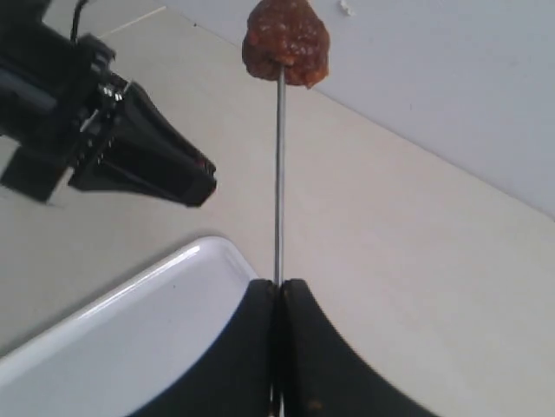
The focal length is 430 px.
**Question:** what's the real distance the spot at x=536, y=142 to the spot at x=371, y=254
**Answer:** My estimate is 15.9 centimetres.

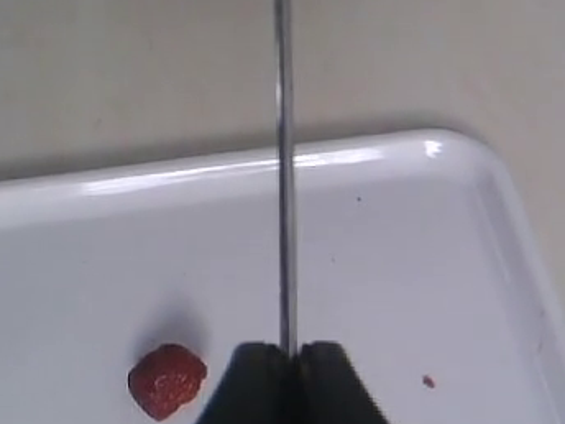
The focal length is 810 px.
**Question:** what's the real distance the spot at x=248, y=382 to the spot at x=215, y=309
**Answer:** My estimate is 22.3 centimetres.

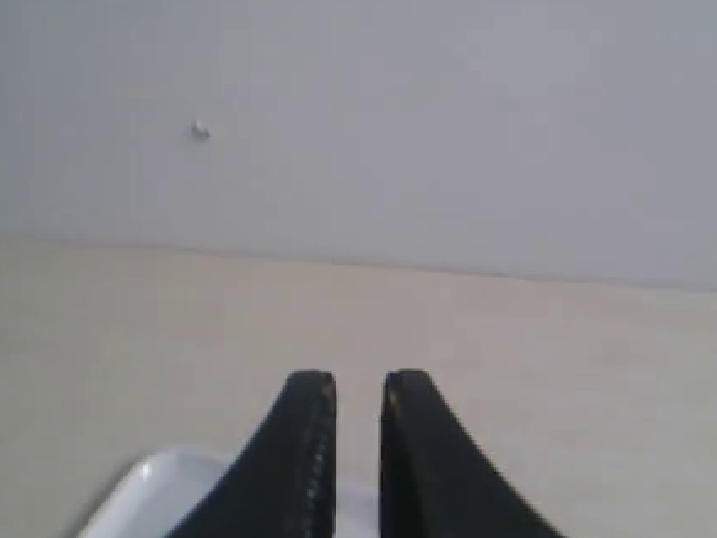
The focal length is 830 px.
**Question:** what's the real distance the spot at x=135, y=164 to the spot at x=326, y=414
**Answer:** My estimate is 68.9 centimetres.

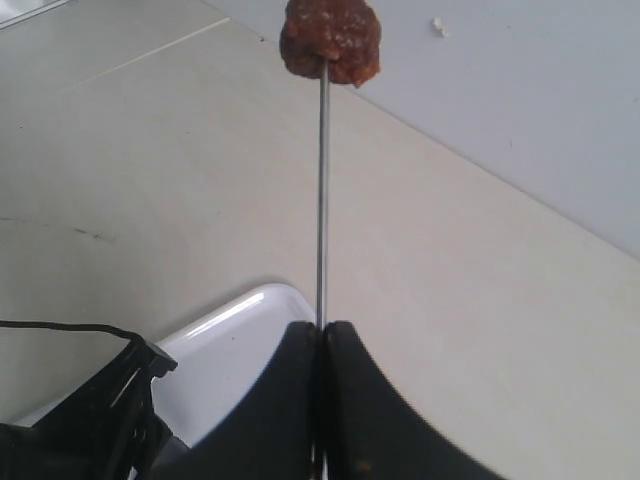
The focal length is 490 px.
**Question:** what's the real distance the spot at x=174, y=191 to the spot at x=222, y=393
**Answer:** My estimate is 26.8 centimetres.

